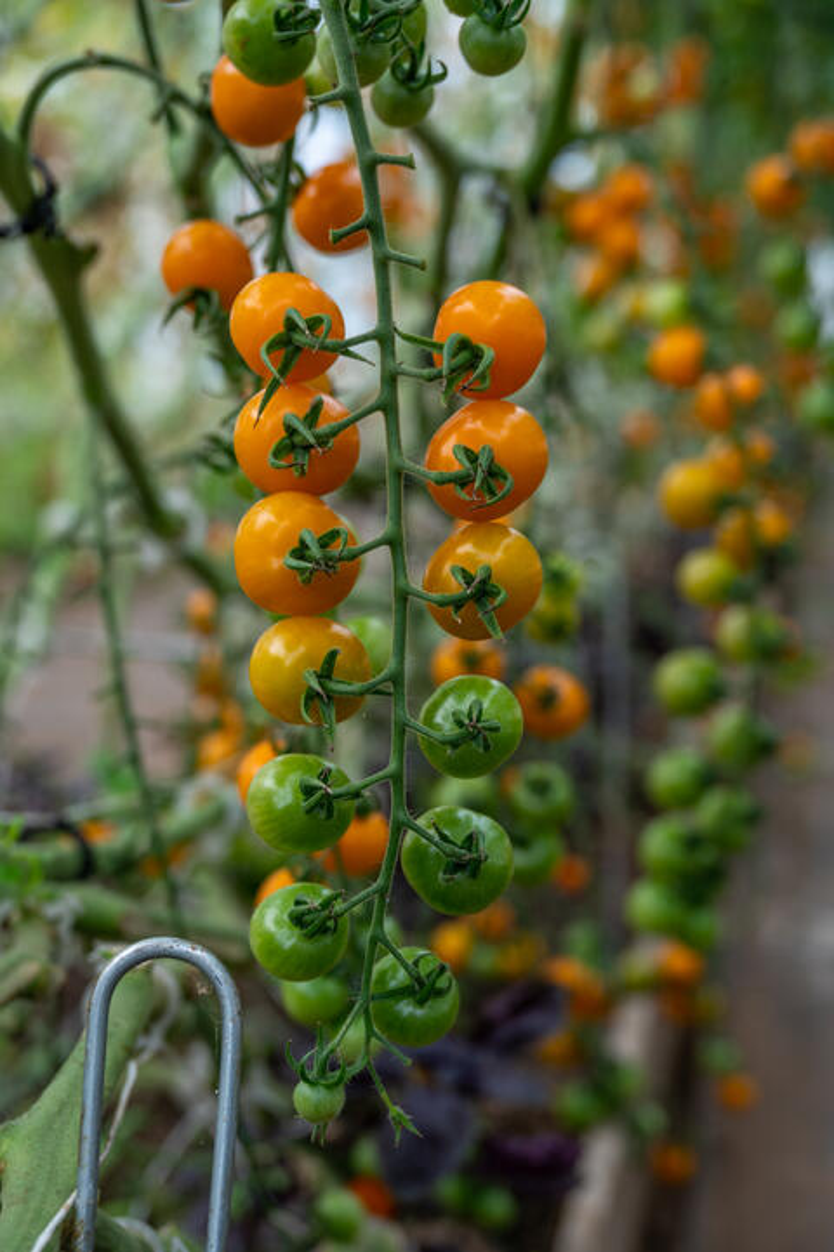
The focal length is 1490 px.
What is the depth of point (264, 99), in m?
0.385
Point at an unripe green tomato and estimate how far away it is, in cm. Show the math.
Location: (289, 804)
Edges: (259, 770), (334, 843)
Size in pixels = sqrt((334 - 259)**2 + (843 - 770)**2) = 105 px
Physical size ~ 2.3 cm
Distance = focal length * physical size / size in pixels = 1490 * 2.3 / 105 = 32.6 cm
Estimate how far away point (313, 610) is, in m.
0.346
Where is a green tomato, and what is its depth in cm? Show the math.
Location: (454, 874)
Edges: (402, 858), (511, 863)
Size in pixels = sqrt((511 - 402)**2 + (863 - 858)**2) = 109 px
Physical size ~ 2.5 cm
Distance = focal length * physical size / size in pixels = 1490 * 2.5 / 109 = 34.2 cm
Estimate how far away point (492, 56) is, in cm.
36.3
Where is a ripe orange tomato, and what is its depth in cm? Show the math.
Location: (275, 547)
Edges: (263, 499), (315, 612)
Size in pixels = sqrt((315 - 263)**2 + (612 - 499)**2) = 124 px
Physical size ~ 2.8 cm
Distance = focal length * physical size / size in pixels = 1490 * 2.8 / 124 = 33.6 cm
